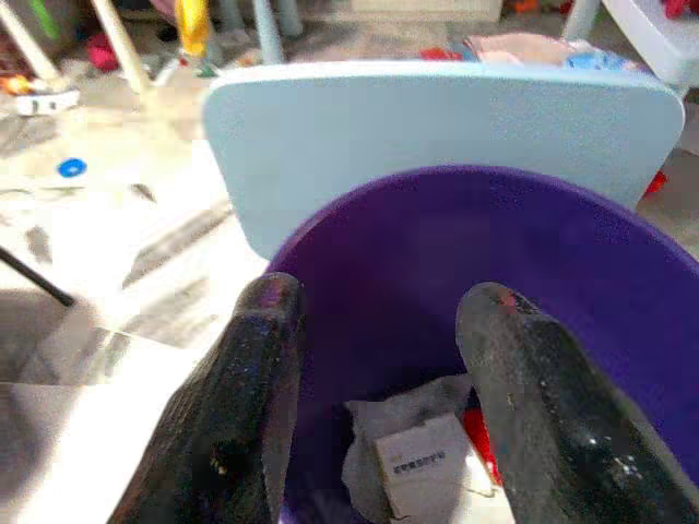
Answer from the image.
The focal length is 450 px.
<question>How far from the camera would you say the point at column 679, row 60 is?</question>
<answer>65.9 cm or so.</answer>
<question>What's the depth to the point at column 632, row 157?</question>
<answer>Around 34.0 cm.</answer>
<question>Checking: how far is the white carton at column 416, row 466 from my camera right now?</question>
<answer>Approximately 46.0 cm.</answer>
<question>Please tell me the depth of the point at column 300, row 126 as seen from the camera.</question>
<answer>Approximately 35.6 cm.</answer>
